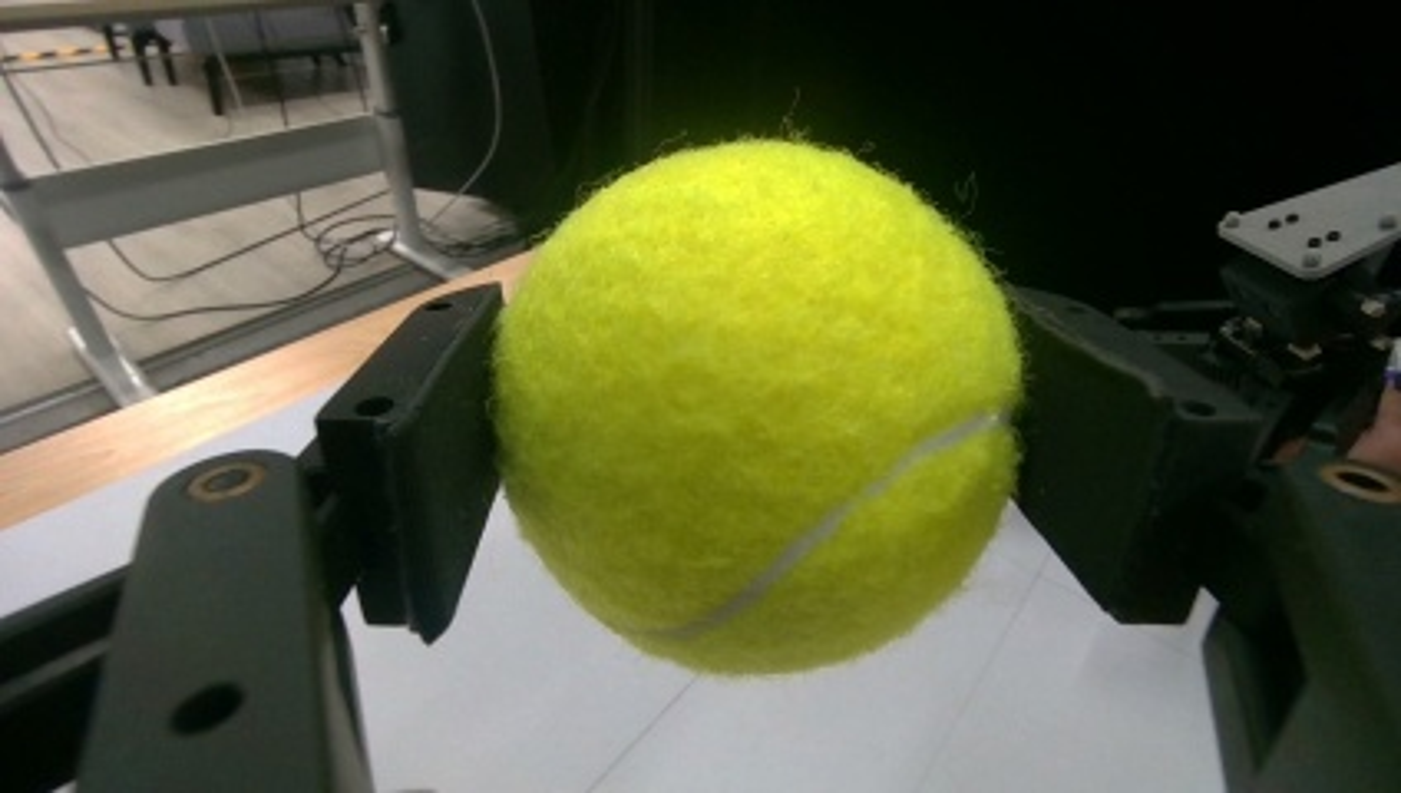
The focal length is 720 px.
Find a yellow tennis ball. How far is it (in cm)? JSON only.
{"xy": [761, 365], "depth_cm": 7.7}
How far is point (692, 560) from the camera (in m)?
0.083
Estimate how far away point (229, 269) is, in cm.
200.0
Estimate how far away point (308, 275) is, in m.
1.996
